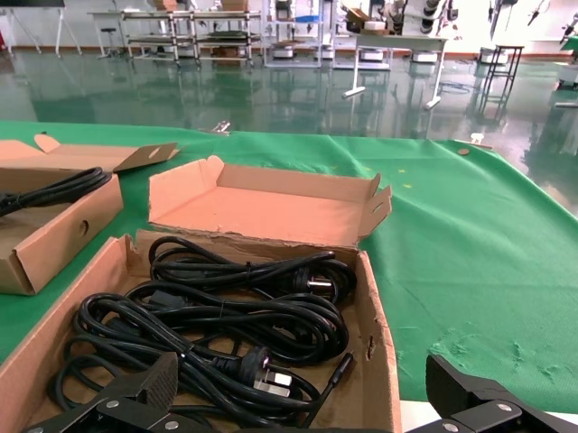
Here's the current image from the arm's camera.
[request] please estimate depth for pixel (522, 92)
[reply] about 3705 mm
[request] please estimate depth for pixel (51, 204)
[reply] about 418 mm
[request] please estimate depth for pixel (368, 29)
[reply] about 2922 mm
